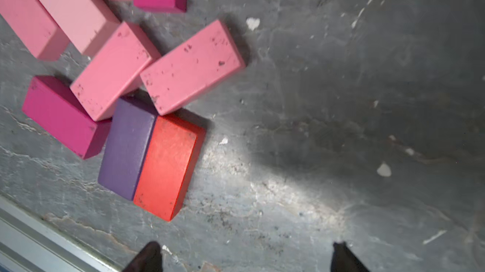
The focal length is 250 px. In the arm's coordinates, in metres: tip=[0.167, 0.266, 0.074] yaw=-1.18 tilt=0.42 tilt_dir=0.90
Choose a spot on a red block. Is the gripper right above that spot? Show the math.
Red block: at (167, 166)
Where the gripper would land: (273, 187)
Error right in the image ≈ -0.065 m
Error up in the image ≈ 0.013 m
Image right, in the arm's axes = (cos(yaw), sin(yaw)) = (cos(-1.18), sin(-1.18)) = (0.381, -0.925)
Image up, in the arm's axes = (-sin(yaw), cos(yaw)) = (0.925, 0.381)
Move = error right · image right + error up · image up = -0.065 · (0.381, -0.925) + 0.013 · (0.925, 0.381) = (-0.013, 0.065) m
Target = tip + move = (0.167, 0.266) + (-0.013, 0.065) = (0.154, 0.331) m
Length of the move = √((-0.013)² + 0.065²) = 0.066 m
Lined up (within 0.02 m)? 0.066 ≥ 0.02, so no
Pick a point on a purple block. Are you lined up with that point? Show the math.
Purple block: at (129, 146)
Where the gripper would land: (273, 187)
Error right in the image ≈ -0.092 m
Error up in the image ≈ 0.024 m
Image right, in the arm's axes = (cos(yaw), sin(yaw)) = (cos(-1.18), sin(-1.18)) = (0.381, -0.925)
Image up, in the arm's axes = (-sin(yaw), cos(yaw)) = (0.925, 0.381)
Move = error right · image right + error up · image up = -0.092 · (0.381, -0.925) + 0.024 · (0.925, 0.381) = (-0.013, 0.094) m
Target = tip + move = (0.167, 0.266) + (-0.013, 0.094) = (0.154, 0.360) m
Length of the move = √((-0.013)² + 0.094²) = 0.095 m
Lined up (within 0.02 m)? 0.095 ≥ 0.02, so no
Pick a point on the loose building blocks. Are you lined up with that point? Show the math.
Loose building blocks: at (117, 68)
Where the gripper would land: (273, 187)
Error right in the image ≈ -0.098 m
Error up in the image ≈ 0.070 m
Image right, in the arm's axes = (cos(yaw), sin(yaw)) = (cos(-1.18), sin(-1.18)) = (0.381, -0.925)
Image up, in the arm's axes = (-sin(yaw), cos(yaw)) = (0.925, 0.381)
Move = error right · image right + error up · image up = -0.098 · (0.381, -0.925) + 0.070 · (0.925, 0.381) = (0.027, 0.117) m
Target = tip + move = (0.167, 0.266) + (0.027, 0.117) = (0.194, 0.383) m
Length of the move = √(0.027² + 0.117²) = 0.120 m
Lined up (within 0.02 m)? 0.120 ≥ 0.02, so no
